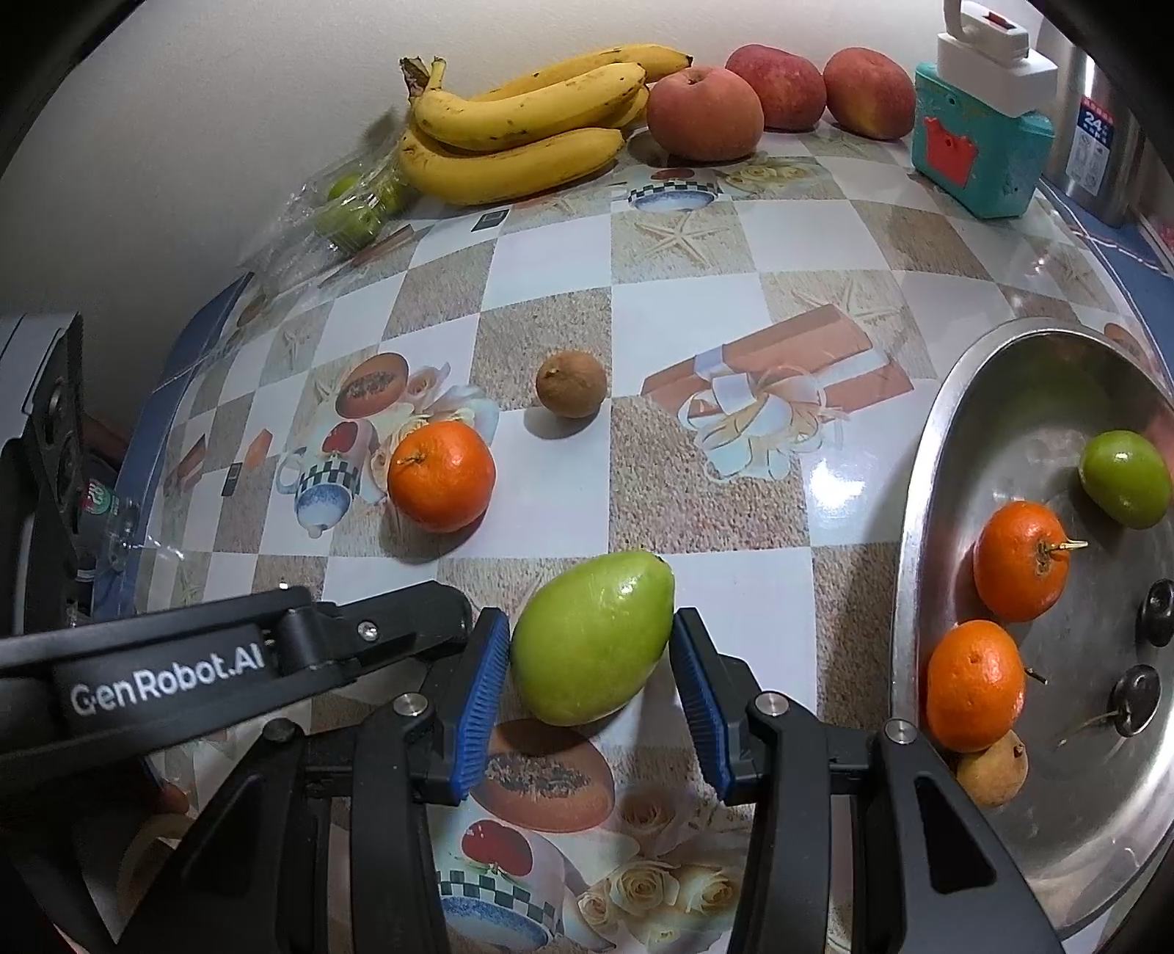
[request] For a two-finger grasp, how wide is the green mango near <588, 643>?
[reply] It's about 4.7 centimeters across.
[request] Planning a pinch grasp on the small brown fruit near <572, 382>: how wide is it?
[reply] I'd put it at 2.5 centimeters.
